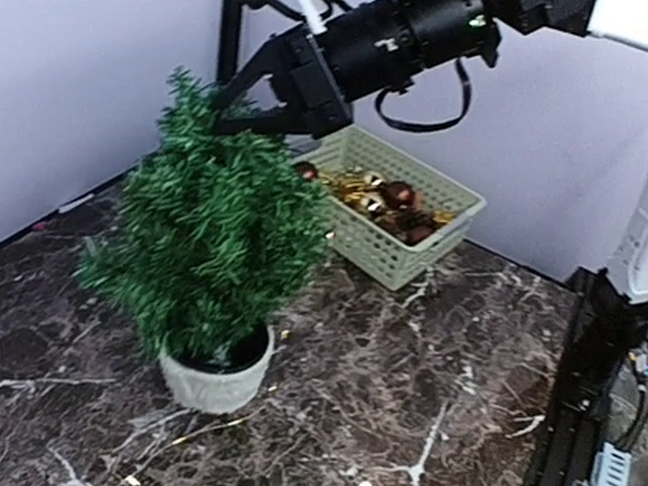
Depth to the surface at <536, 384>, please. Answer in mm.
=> 621 millimetres or so.
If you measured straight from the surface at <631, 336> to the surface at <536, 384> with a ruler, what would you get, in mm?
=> ~133 millimetres
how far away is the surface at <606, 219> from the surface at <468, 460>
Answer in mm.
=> Around 467 millimetres.
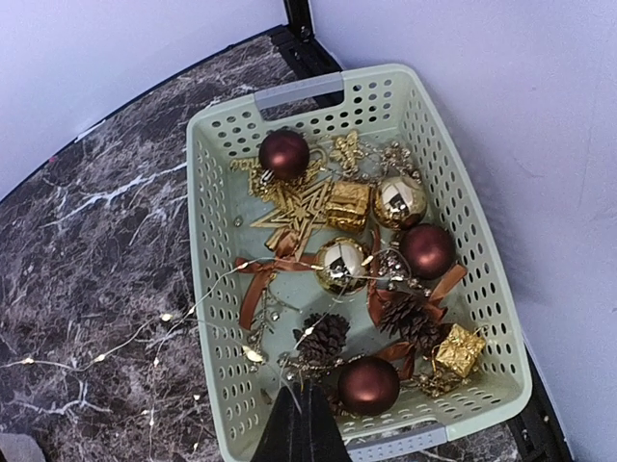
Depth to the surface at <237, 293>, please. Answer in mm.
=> 290 millimetres or so.
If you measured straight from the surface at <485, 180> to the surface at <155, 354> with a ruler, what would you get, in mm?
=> ~350 millimetres
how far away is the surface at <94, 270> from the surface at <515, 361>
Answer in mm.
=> Around 420 millimetres.
